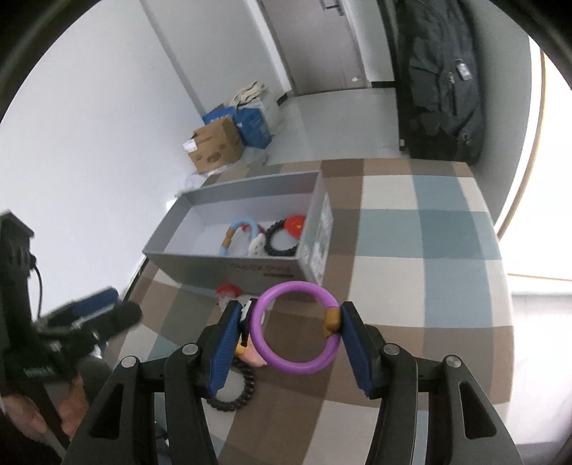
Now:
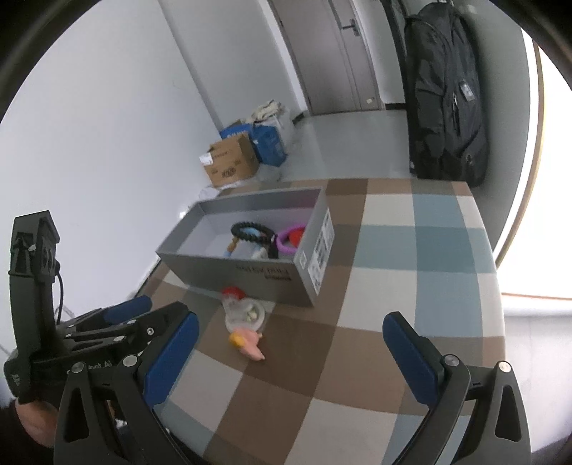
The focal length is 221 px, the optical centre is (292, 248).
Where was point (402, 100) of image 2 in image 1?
[391, 78]
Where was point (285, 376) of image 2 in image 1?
[293, 378]
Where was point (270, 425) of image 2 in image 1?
[282, 430]
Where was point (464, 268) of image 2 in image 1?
[471, 254]
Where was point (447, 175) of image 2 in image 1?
[442, 153]
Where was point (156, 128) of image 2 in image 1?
[137, 119]
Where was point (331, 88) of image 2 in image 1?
[315, 67]
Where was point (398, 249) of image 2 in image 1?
[402, 235]
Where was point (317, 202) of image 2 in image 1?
[316, 187]
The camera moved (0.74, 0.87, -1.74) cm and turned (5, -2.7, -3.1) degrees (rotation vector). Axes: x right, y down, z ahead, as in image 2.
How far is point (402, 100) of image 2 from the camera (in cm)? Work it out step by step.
Match in image 1: (391, 78)
Lens distortion: too large to triangulate
Estimated depth ≈ 168.0 cm
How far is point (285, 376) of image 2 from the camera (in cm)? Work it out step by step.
Match in image 1: (293, 378)
Lens distortion: too large to triangulate
Estimated depth ≈ 15.2 cm
